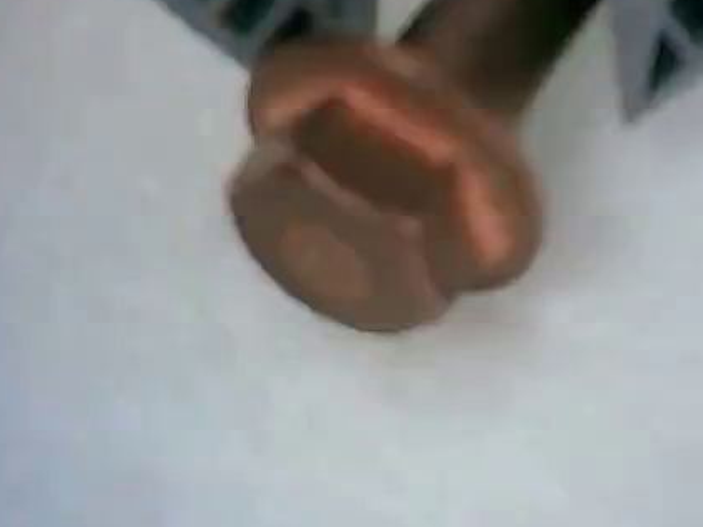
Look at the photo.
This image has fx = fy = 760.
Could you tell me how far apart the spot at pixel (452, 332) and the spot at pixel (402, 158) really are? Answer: 7.1 cm
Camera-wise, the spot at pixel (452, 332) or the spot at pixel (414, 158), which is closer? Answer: the spot at pixel (414, 158)
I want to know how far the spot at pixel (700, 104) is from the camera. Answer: 12.2 cm
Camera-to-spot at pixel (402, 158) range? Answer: 7.2 cm
